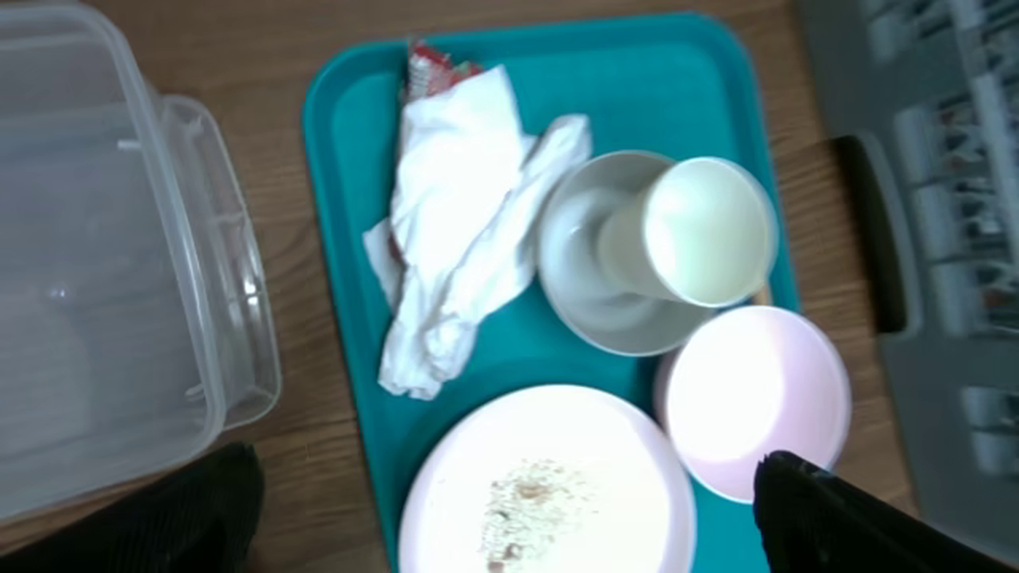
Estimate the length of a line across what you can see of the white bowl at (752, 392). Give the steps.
Real span ~ 12.0 cm
Edges: (670, 436), (842, 363)
Span in pixels = sqrt((842 - 670)**2 + (436 - 363)**2) = 187 px
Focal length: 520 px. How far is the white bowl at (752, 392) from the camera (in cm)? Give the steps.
Depth = focal length * real span / span in pixels = 520 * 12.0 / 187 = 33.4 cm
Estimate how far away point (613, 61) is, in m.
0.35
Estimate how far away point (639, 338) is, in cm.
32.2
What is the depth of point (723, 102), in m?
0.37
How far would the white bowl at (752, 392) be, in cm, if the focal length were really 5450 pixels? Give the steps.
Depth = focal length * real span / span in pixels = 5450 * 12.0 / 187 = 349.7 cm
